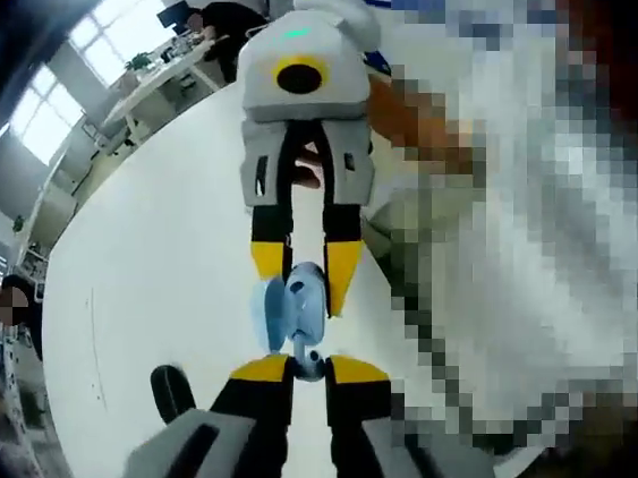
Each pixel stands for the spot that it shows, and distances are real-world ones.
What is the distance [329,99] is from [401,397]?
0.27m

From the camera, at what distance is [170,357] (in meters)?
0.26

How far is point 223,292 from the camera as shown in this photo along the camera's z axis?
0.951 ft

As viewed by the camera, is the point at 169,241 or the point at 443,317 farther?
the point at 169,241

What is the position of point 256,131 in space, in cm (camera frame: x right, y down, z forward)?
(-4.1, -7.3, 14.6)

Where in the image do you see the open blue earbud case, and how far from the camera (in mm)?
(290,307), 131 mm

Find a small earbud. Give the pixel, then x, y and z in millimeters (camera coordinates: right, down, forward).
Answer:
(304, 366), at (-7, 62, 105)

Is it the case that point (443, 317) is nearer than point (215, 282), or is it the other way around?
point (443, 317)

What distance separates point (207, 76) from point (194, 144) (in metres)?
1.61

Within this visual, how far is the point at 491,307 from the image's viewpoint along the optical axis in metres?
0.21

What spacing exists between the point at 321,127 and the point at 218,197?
276mm

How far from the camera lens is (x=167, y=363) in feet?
0.85

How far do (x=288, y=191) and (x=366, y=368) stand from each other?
11.8cm

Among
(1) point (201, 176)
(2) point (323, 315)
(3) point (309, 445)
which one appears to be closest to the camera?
(2) point (323, 315)

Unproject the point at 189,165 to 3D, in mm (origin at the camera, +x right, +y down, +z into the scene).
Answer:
(-269, -155, 432)

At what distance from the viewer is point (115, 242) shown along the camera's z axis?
0.40 m

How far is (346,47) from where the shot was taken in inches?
3.58

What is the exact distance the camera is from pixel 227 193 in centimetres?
36.6

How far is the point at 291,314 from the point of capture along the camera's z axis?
132 mm
